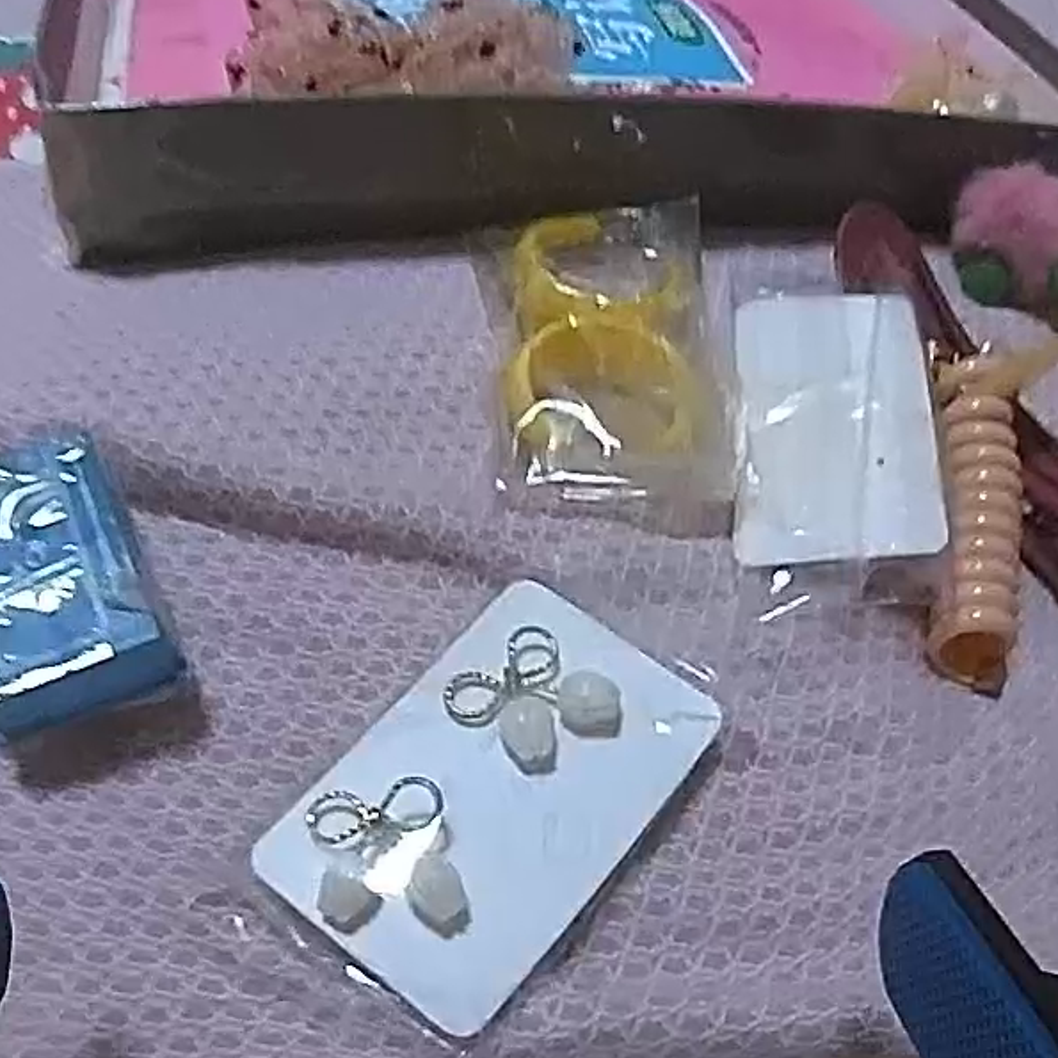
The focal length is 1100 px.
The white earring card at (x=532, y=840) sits 6 inches from the camera.
